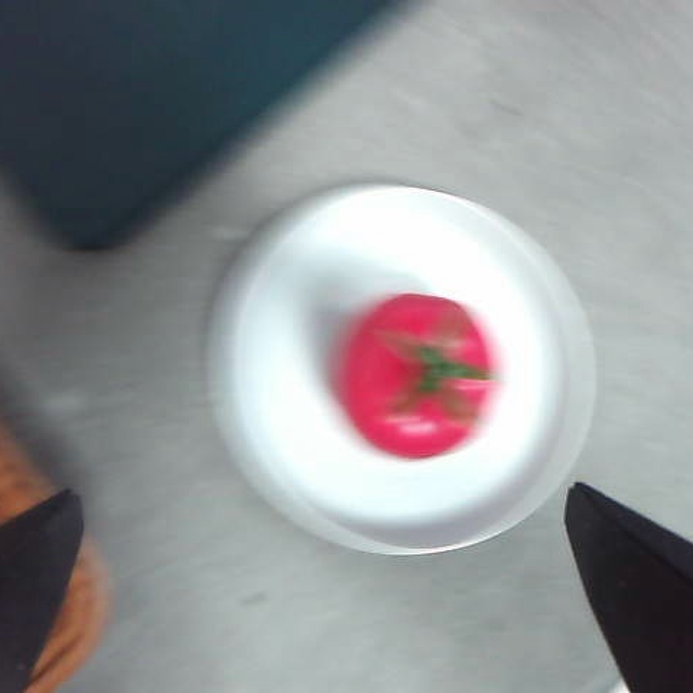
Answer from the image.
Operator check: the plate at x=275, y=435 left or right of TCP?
left

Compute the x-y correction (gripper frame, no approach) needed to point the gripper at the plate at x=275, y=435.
28 mm to the left, 89 mm down

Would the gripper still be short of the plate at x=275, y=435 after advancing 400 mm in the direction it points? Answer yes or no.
no

